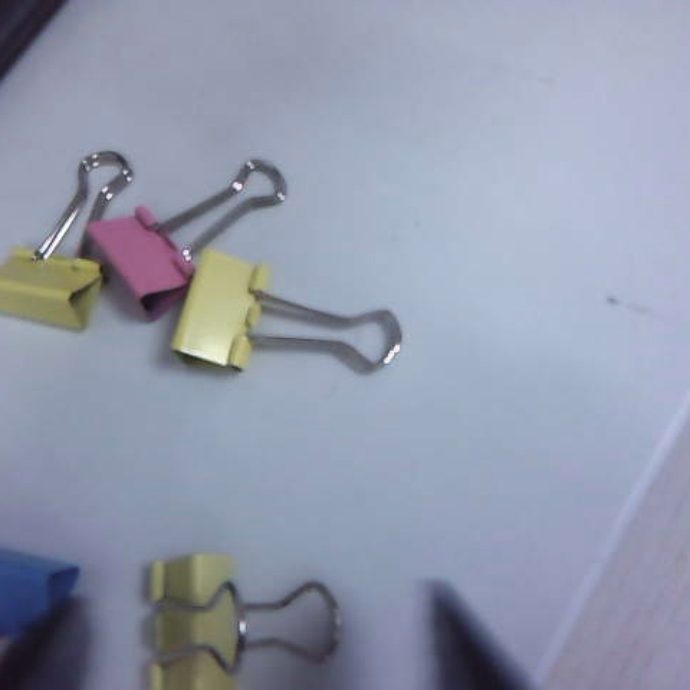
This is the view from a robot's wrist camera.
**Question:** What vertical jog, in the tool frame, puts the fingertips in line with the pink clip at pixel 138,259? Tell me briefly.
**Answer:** Approximately 1.0 inches up.

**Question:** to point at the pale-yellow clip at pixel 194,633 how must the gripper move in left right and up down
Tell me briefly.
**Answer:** Correction is 0.6 inches left and 1.1 inches down.

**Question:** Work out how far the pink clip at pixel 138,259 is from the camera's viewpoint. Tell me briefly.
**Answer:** That's 5.9 inches.

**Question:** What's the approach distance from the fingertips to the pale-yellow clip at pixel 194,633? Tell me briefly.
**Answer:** 0.7 inches from the fingertips.

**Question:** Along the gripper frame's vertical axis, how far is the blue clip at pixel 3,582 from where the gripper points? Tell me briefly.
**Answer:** Go 1.0 inches down.

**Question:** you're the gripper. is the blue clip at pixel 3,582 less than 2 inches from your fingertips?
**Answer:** no

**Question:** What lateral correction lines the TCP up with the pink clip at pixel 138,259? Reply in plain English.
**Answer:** 1.3 inches left to line up with the pink clip at pixel 138,259.

